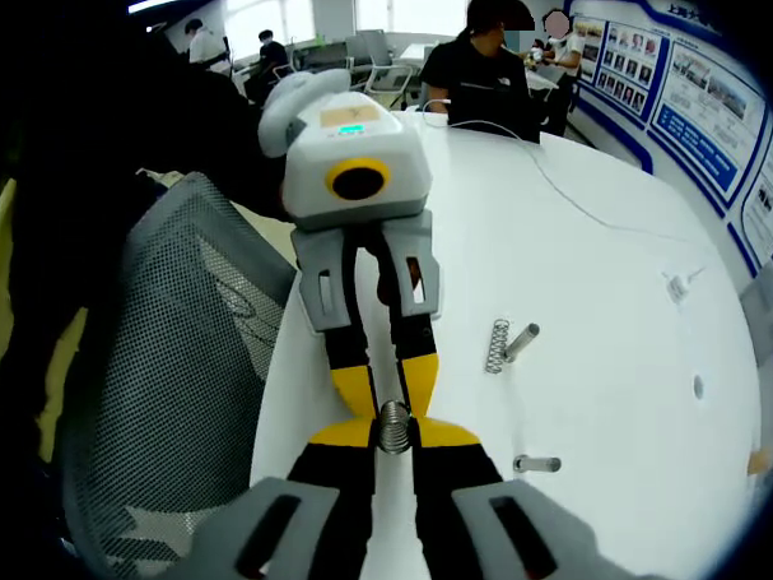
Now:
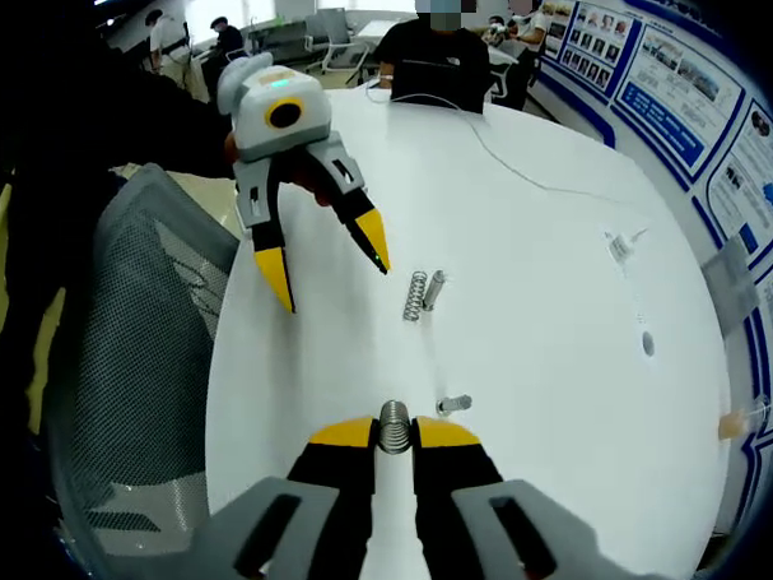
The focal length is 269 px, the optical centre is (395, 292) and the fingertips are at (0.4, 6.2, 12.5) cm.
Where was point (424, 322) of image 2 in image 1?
[506, 374]
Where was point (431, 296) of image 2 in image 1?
[516, 348]
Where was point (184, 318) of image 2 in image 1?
[230, 350]
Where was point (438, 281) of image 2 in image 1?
[530, 334]
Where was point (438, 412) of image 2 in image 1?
[514, 467]
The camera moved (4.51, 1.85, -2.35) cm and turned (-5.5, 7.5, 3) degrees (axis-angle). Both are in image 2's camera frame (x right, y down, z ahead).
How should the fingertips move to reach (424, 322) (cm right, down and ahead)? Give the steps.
Same point in image 1: (506, 374)
Lens distortion: too large to triangulate
Depth ~ 26.8 cm
Right of the camera = (x - centre x) * depth / focal length = (424 - 395) * 26.8 / 269 = 2.9 cm
Down from the camera = (y - centre y) * depth / focal length = (322 - 292) * 26.8 / 269 = 3.0 cm
Offset = (right, down, depth) - fingertips = (2.9, 3.0, 26.8) - (0.4, 6.2, 12.5) = (2.5, -3.2, 14.3) cm
Would closing now pinch that exact spot? no
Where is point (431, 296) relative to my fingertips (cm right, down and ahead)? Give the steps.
Same point in image 1: (516, 348)
Lens distortion: too large to triangulate
Depth ~ 25.1 cm
Right of the camera = (x - centre x) * depth / focal length = (431 - 395) * 25.1 / 269 = 3.4 cm
Down from the camera = (y - centre y) * depth / focal length = (296 - 292) * 25.1 / 269 = 0.4 cm
Offset = (right, down, depth) - fingertips = (3.4, 0.4, 25.1) - (0.4, 6.2, 12.5) = (3.0, -5.8, 12.6) cm
Would closing now pinch that exact spot? no
